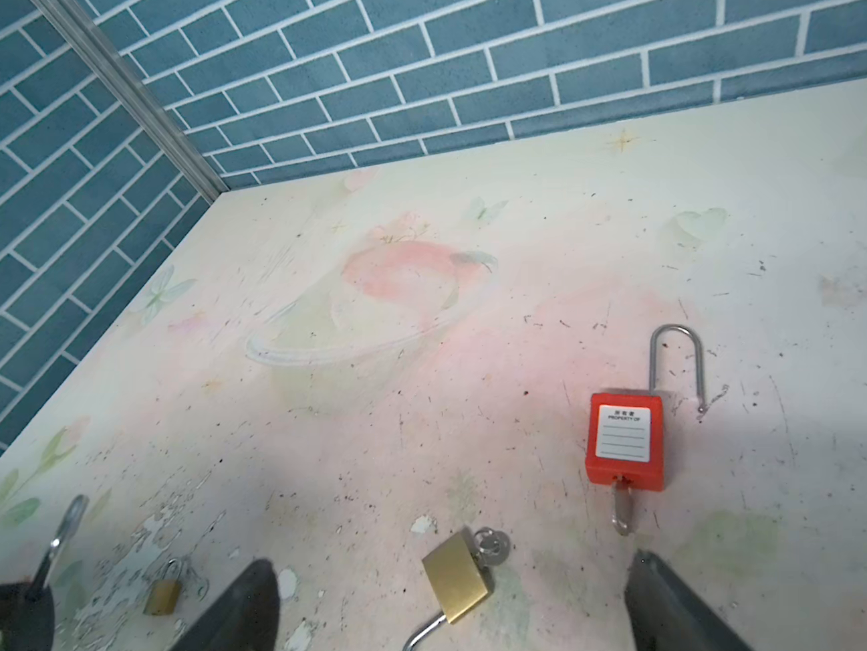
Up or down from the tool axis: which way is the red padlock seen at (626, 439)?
To aim directly at the red padlock seen at (626, 439), the end effector must shift, in its own frame, down.

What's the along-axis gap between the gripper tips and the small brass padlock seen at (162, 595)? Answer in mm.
Around 144 mm to go.

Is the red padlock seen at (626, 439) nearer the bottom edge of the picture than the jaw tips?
No.

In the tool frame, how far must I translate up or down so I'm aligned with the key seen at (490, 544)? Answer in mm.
The up/down offset of the key seen at (490, 544) from the tool axis, in the end effector's frame, is 135 mm down.

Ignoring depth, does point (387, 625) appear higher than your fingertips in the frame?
No.

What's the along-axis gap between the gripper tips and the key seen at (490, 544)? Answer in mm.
Around 115 mm to go.

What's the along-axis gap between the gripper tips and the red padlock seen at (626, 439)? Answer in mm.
Around 132 mm to go.

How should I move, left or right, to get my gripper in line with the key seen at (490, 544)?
That's right.

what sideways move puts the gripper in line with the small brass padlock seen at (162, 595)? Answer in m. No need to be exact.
For the small brass padlock seen at (162, 595): 0.20 m left.

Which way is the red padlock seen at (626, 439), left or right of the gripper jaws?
It's right for the red padlock seen at (626, 439).

